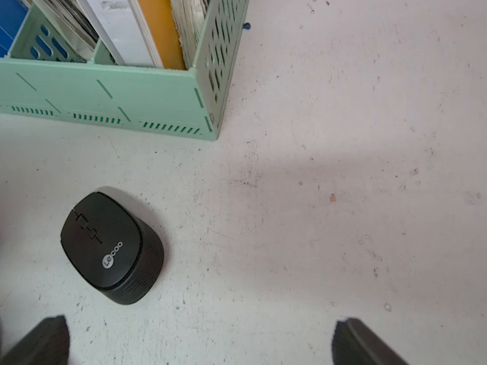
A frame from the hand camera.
(1) how far do I still have to push forward to be even with the black mouse seen at (112,247)
Tell me briefly.
Solution: Something like 11.6 cm.
(2) If I wanted my jaws lined up with the black mouse seen at (112,247), how far would I slide sideways? Tell me briefly.
Solution: My estimate is 7.4 cm to the left.
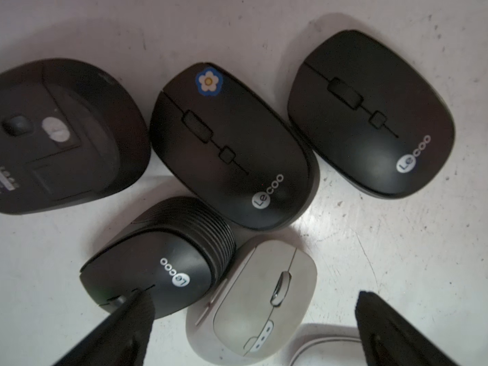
(3) how far do I still have to push forward to be even with the black mouse seen at (372,116)
Tell me briefly.
Solution: Something like 5.0 cm.
(4) If I wanted my jaws lined up with the white mouse seen at (241,323), how far would I slide sideways? Tell me briefly.
Solution: My estimate is 0.7 cm to the left.
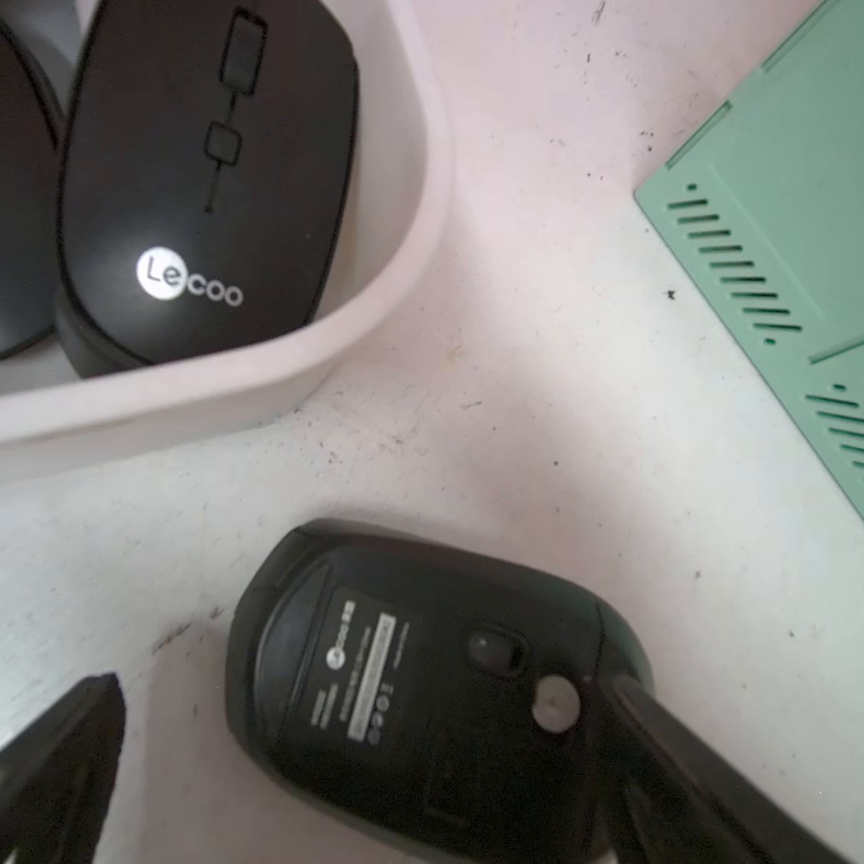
(5) how far do I still have to push forward to be even with the black mouse seen at (209,148)
Tell me briefly.
Solution: Something like 4.9 cm.
(6) If I wanted my jaws lined up with the black mouse seen at (209,148), how far would I slide sideways? Tell me briefly.
Solution: My estimate is 3.3 cm to the left.
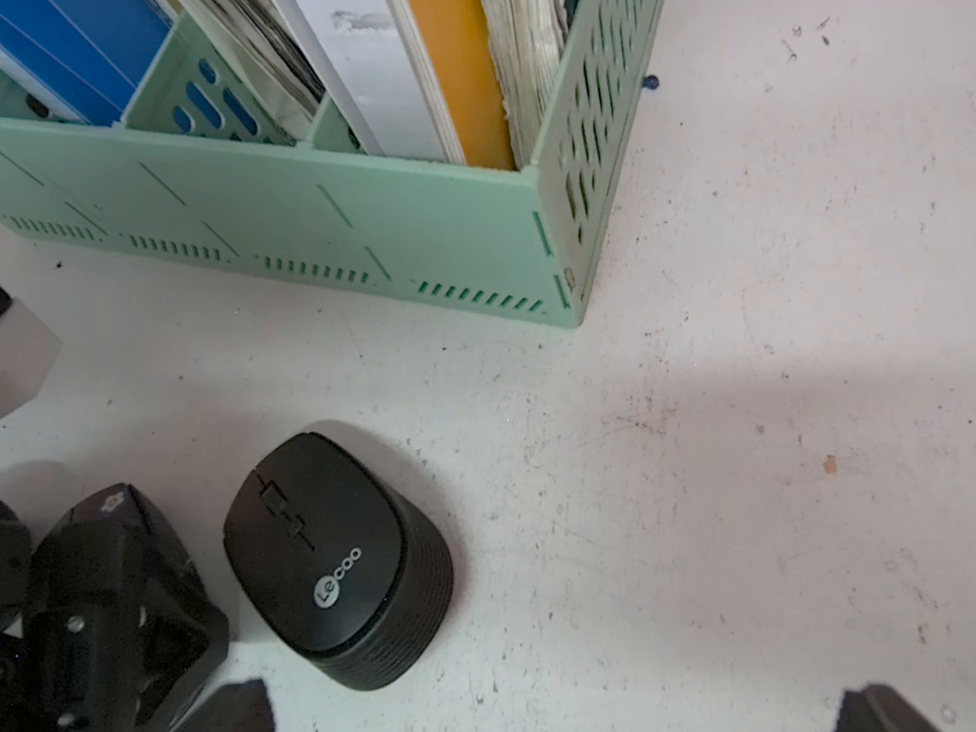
(7) how far do I still have to push forward to be even with the black mouse
Tell me briefly.
Solution: Something like 10.2 cm.
(8) If I wanted my jaws lined up with the black mouse, how far would I slide sideways? Tell me briefly.
Solution: My estimate is 7.8 cm to the left.
